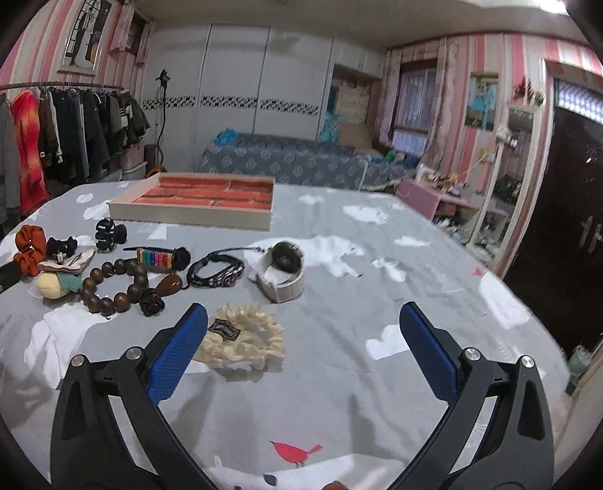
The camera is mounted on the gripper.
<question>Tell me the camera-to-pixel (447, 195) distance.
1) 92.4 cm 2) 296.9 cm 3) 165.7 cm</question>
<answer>3) 165.7 cm</answer>
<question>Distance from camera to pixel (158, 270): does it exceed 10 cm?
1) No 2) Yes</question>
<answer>2) Yes</answer>
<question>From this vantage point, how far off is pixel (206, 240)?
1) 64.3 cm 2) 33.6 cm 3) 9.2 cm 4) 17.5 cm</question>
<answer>2) 33.6 cm</answer>
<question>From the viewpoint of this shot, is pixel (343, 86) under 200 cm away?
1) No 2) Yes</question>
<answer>1) No</answer>
